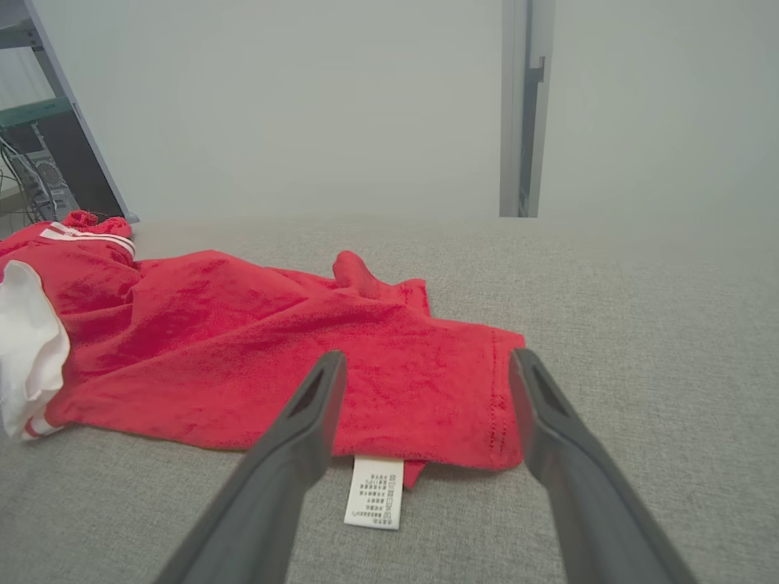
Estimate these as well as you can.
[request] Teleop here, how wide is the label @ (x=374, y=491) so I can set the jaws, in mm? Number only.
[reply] 23
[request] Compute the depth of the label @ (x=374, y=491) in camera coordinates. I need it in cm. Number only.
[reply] 17.3
